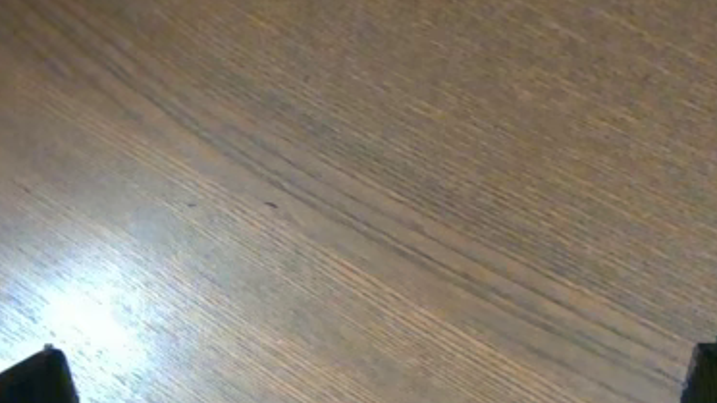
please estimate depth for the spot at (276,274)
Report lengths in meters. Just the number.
0.275
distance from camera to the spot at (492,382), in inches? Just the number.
9.8
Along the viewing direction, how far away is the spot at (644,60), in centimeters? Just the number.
22.0
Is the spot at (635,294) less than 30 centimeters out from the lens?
Yes
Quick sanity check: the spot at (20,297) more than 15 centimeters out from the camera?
Yes
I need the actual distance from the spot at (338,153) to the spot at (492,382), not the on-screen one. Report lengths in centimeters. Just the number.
11.1
